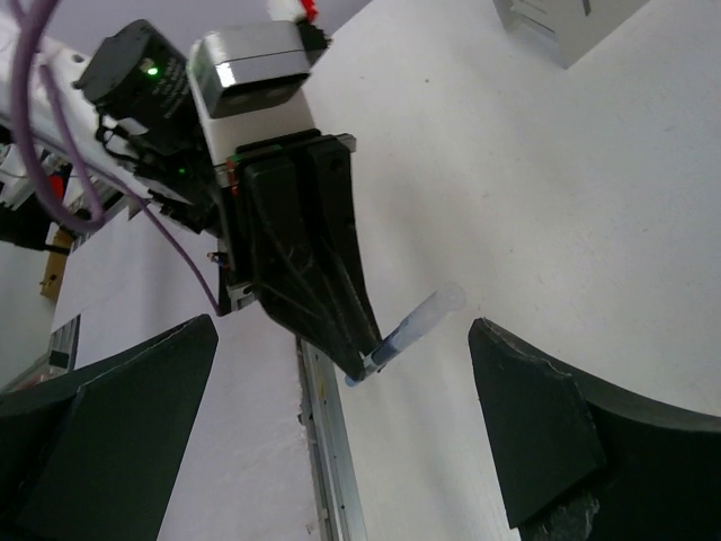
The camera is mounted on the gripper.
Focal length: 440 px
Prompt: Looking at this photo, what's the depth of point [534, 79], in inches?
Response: About 17.3 in.

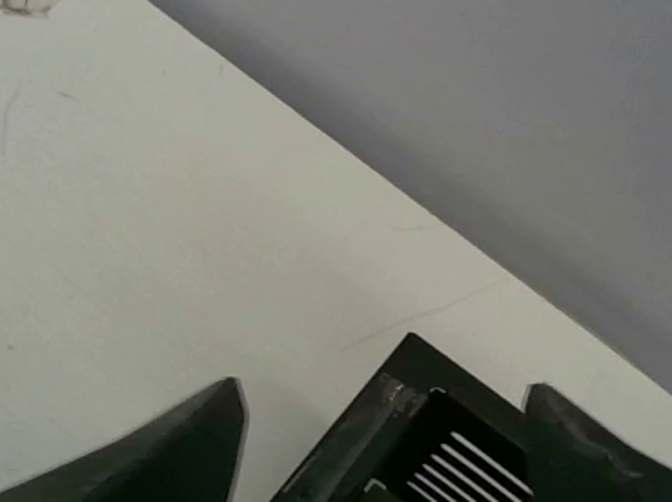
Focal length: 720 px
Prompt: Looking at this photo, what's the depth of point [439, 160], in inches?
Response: About 15.5 in.

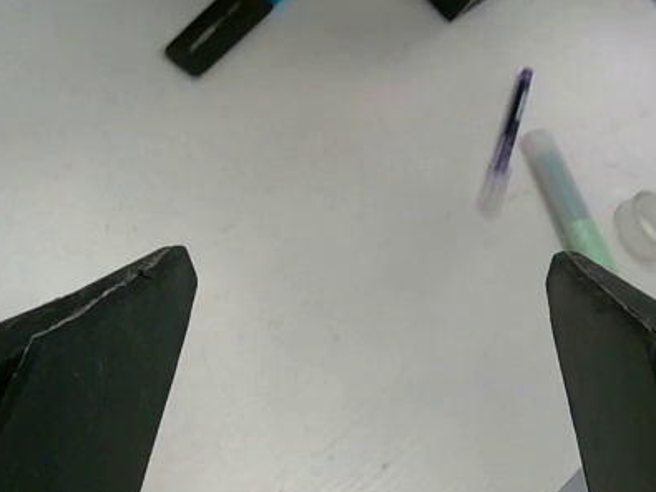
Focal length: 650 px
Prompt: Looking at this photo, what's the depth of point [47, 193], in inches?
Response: About 12.1 in.

